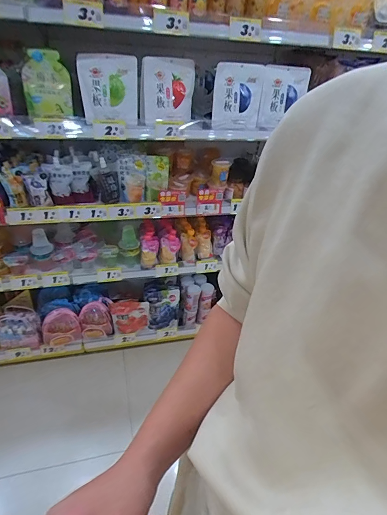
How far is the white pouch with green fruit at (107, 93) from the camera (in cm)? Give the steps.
Opposite edges: (106, 53), (106, 120)
Actual size ≈ 21.7 cm
Size in pixels = 120 - 53 = 67 px
Focal length ≈ 330 px
Distance = focal length * actual size / size in pixels = 330 * 21.7 / 67 = 106.9 cm
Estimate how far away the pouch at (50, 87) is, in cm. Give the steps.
Opposite edges: (47, 49), (47, 118)
Actual size ≈ 21.1 cm
Size in pixels = 118 - 49 = 69 px
Distance = focal length * actual size / size in pixels = 330 * 21.1 / 69 = 100.9 cm
